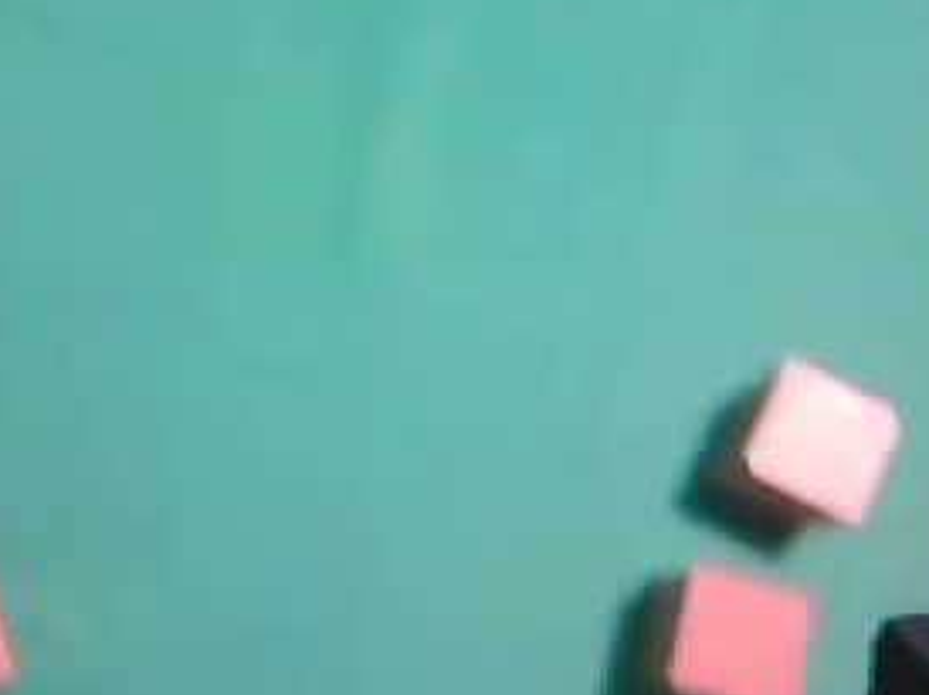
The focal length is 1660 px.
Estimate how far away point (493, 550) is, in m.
0.41
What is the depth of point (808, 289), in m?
0.45
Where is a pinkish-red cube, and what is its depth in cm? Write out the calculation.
Location: (815, 455)
Endpoints: (781, 511), (846, 381)
Size in pixels = sqrt((846 - 781)^2 + (511 - 381)^2) = 145 px
True size: about 3.5 cm
Depth = focal length * true size / size in pixels = 1660 * 3.5 / 145 = 40.1 cm
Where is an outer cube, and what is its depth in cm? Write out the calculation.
Location: (730, 628)
Endpoints: (662, 631), (803, 650)
Size in pixels = sqrt((803 - 662)^2 + (650 - 631)^2) = 142 px
True size: about 3.3 cm
Depth = focal length * true size / size in pixels = 1660 * 3.3 / 142 = 38.6 cm
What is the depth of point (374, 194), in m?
0.43
